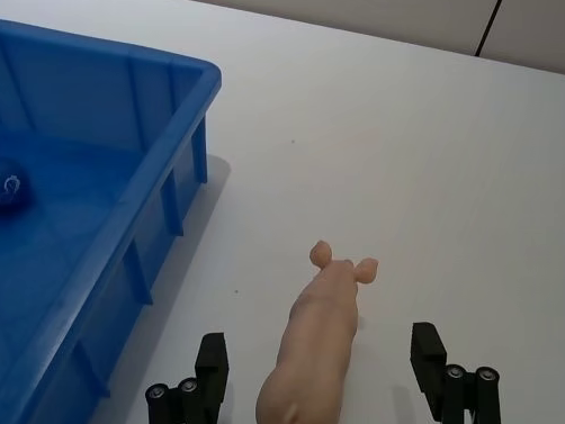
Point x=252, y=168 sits 12.2 inches from the camera.
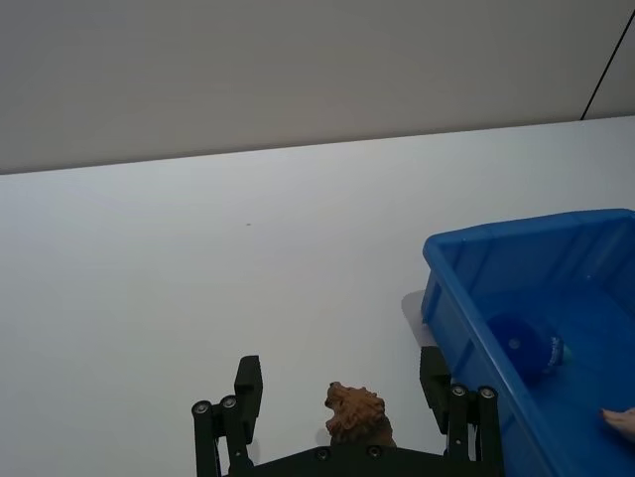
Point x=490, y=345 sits 7.9 inches from the camera.
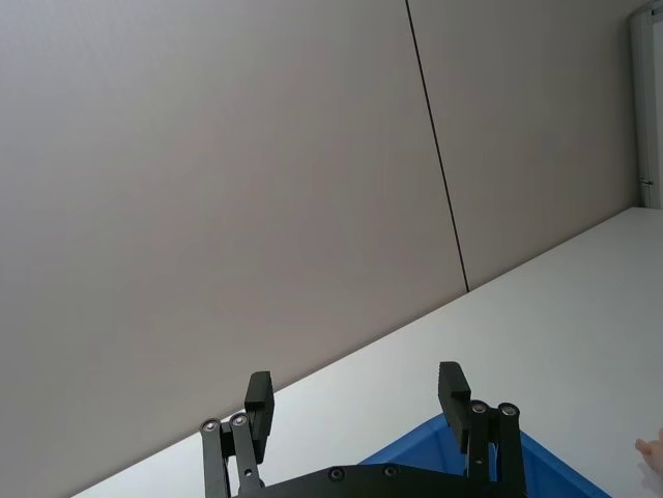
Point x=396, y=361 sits 22.2 inches from the camera.
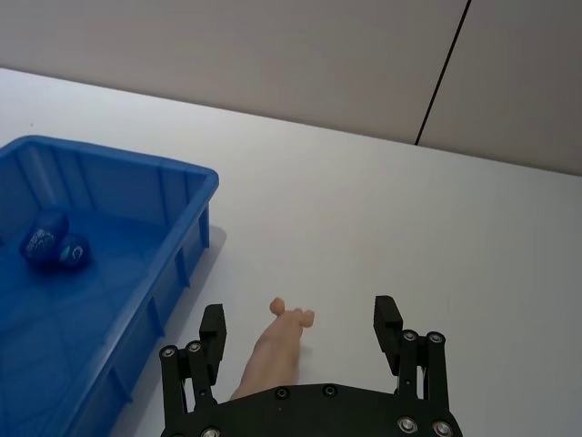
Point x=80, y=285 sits 11.1 inches from the camera.
